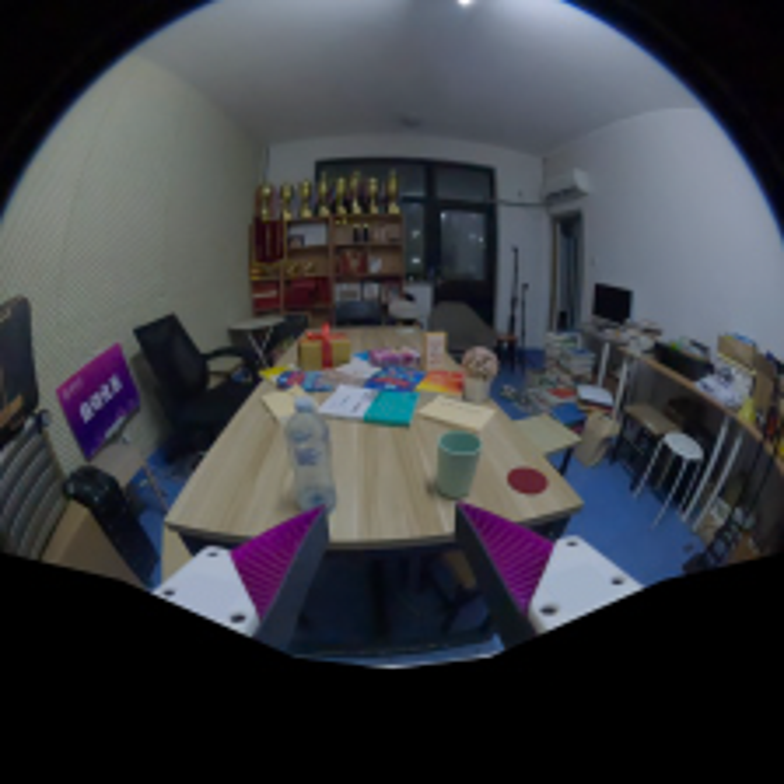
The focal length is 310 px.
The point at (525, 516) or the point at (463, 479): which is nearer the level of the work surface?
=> It's the point at (525, 516).
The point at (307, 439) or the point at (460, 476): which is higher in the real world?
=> The point at (307, 439) is higher.
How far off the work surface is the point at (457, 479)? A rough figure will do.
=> It's 5 cm up.
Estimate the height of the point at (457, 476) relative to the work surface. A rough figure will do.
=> Its height is 6 cm.
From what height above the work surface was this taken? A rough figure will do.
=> The camera is at 41 cm.
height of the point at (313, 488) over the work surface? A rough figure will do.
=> It's 7 cm up.
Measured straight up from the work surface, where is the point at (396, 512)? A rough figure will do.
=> Its height is 0 cm.
